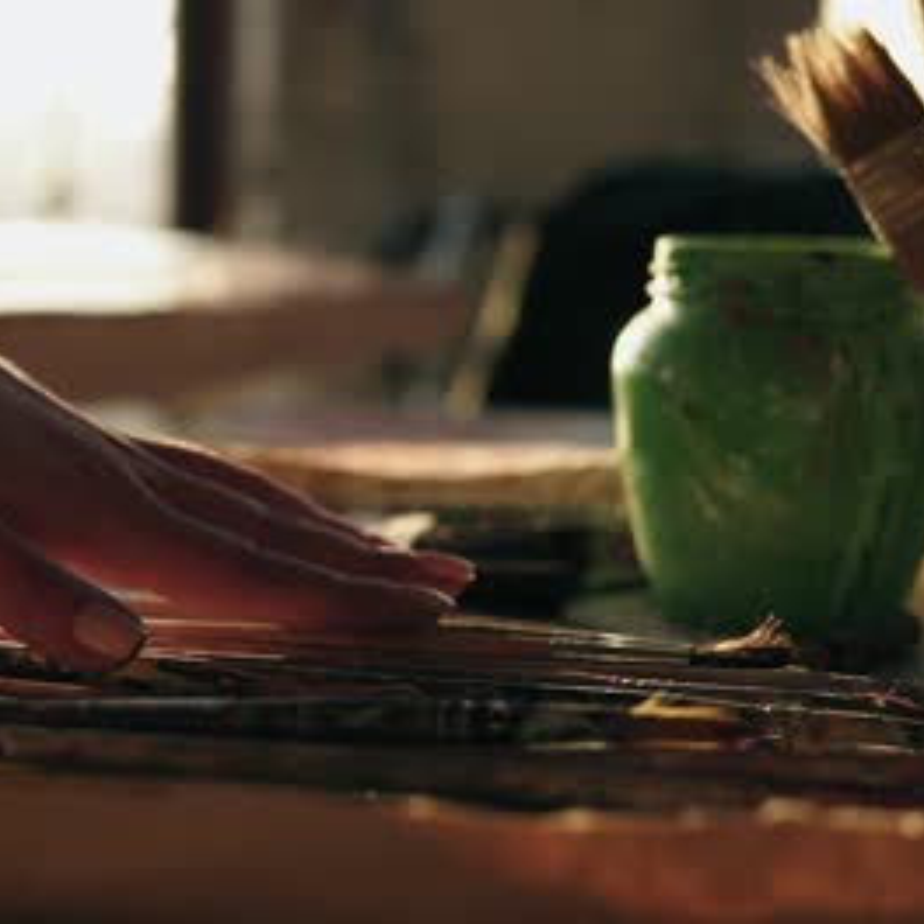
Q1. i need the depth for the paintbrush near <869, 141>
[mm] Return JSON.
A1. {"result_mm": 1003}

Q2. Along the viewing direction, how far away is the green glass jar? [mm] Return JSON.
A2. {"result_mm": 1025}

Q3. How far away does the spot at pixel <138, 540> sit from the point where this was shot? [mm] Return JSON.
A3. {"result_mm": 964}

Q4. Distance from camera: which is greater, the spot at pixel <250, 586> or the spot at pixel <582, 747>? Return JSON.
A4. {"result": "spot at pixel <250, 586>"}

